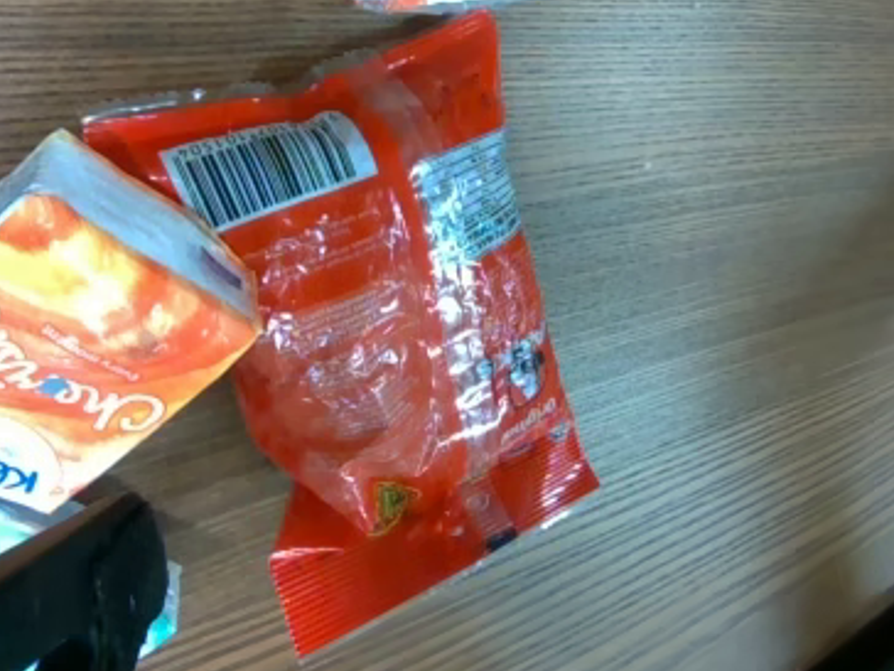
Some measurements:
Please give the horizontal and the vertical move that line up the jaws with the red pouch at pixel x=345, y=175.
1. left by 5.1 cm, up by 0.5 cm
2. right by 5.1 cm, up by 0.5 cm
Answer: 1.
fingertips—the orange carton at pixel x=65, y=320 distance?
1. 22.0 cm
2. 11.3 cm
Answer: 2.
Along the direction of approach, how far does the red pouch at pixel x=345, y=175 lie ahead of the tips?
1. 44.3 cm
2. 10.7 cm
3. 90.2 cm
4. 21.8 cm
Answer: 2.
